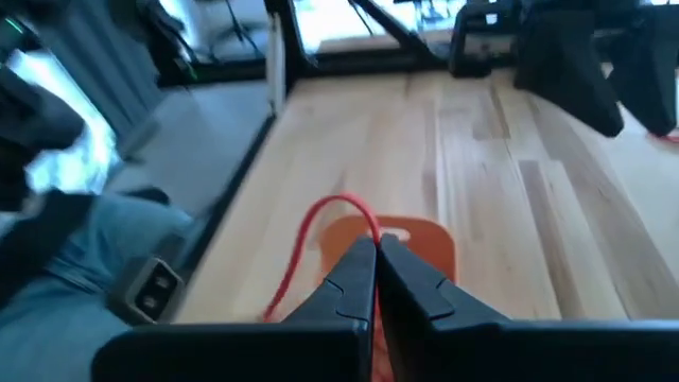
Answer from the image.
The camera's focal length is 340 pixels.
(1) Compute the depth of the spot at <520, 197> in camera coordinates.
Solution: 340 millimeters.
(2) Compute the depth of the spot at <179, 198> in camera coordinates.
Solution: 1657 millimeters.
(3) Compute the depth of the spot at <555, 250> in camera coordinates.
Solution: 293 millimeters.
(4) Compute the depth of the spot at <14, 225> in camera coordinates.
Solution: 457 millimeters.
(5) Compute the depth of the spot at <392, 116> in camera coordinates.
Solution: 477 millimeters.
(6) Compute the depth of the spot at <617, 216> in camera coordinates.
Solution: 308 millimeters.
